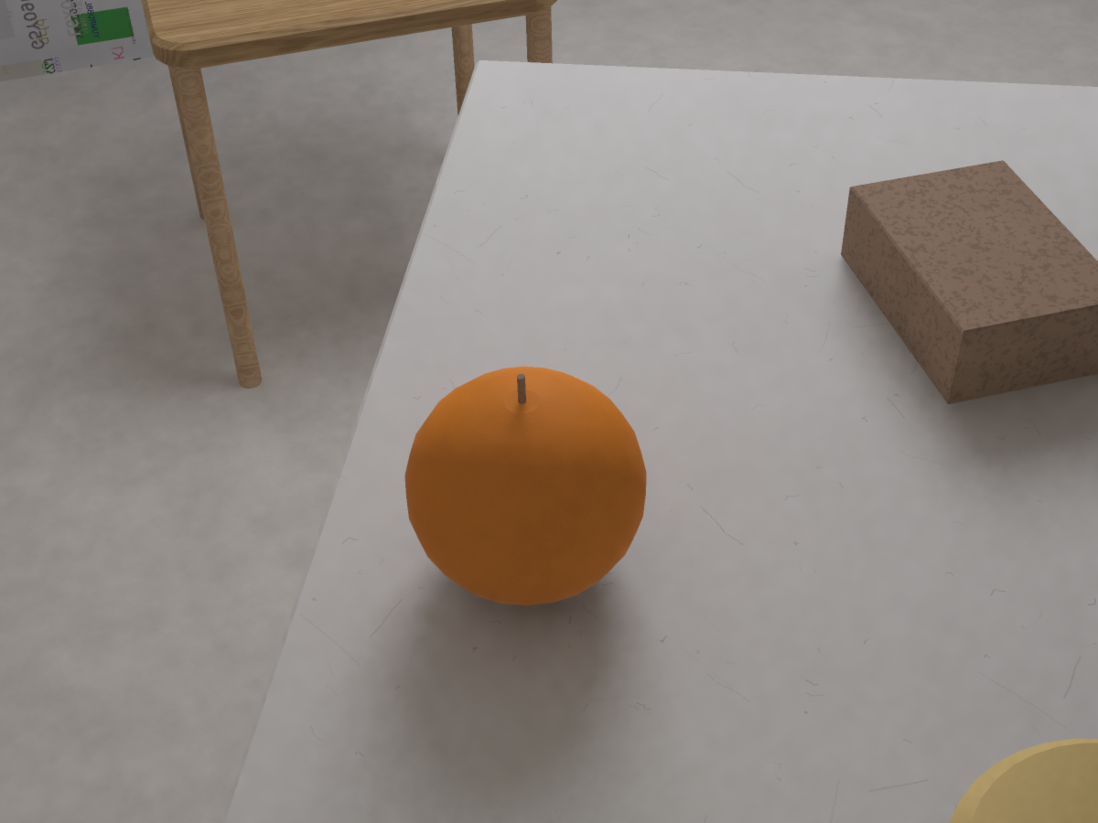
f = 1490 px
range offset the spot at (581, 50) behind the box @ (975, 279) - 186.6 centimetres
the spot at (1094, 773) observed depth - 31.0 centimetres
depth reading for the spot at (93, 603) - 155.5 centimetres
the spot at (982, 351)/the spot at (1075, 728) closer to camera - The spot at (1075, 728)
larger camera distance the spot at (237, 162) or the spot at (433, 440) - The spot at (237, 162)
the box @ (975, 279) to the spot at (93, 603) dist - 120.7 centimetres
